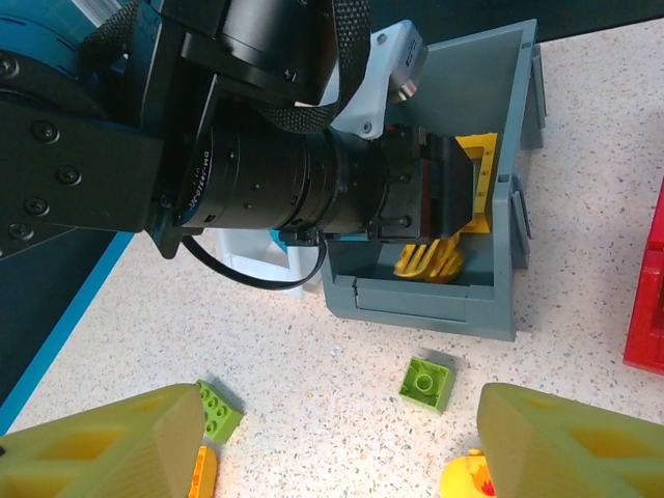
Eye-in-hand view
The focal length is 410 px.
Prompt: Would shifting the lime green brick at pixel (426, 382) a little to the right in the picture bring it closer to the orange brick at pixel (202, 472) there?
Response: no

Prompt: In image terms, which way, left or right, should the gripper shift to go from the orange brick at pixel (202, 472) over to the lime green brick at pixel (426, 382)?
Response: right

